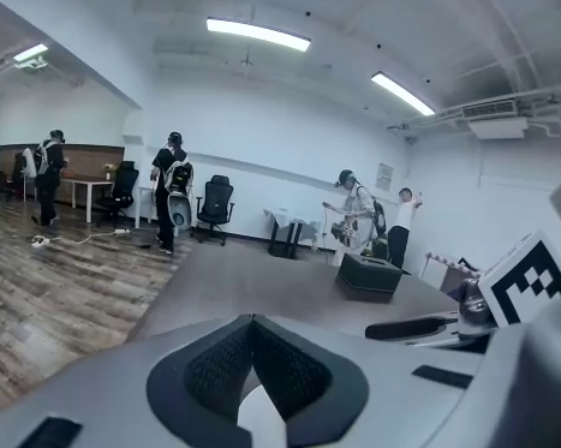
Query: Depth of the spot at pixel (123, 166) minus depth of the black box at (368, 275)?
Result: 1.84 m
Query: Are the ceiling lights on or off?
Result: The ceiling lights are on.
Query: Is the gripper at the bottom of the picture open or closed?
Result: The gripper looks closed, with its two dark fingers meeting at the tips.
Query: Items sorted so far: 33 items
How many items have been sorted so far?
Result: 33 items
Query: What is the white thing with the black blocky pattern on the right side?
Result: It is a printed square marker, like those used for tracking.
